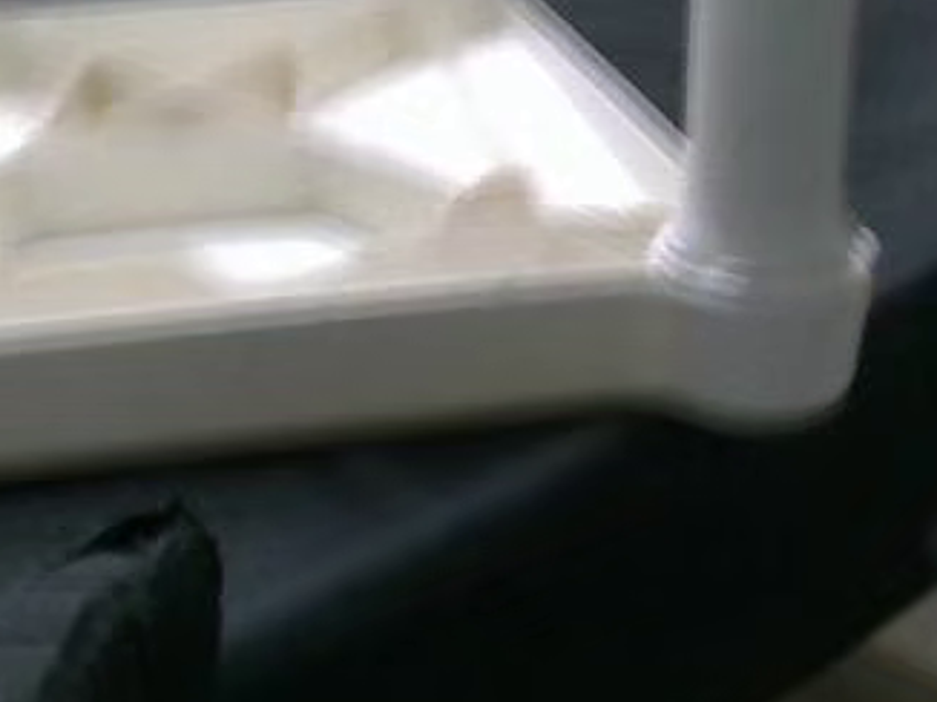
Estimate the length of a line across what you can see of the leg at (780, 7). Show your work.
True span: about 3.1 cm
Edges: (691, 3), (852, 11)
Span in the image = sqrt((852 - 691)^2 + (11 - 3)^2) = 161 px
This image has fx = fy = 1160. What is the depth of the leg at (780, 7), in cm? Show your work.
Distance = focal length * true span / span in the image = 1160 * 3.1 / 161 = 22.3 cm
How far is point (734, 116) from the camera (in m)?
0.230
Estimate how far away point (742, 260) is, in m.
0.242
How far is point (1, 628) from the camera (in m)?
0.077
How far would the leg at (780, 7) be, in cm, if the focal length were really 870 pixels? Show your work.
Distance = focal length * true span / span in the image = 870 * 3.1 / 161 = 16.8 cm
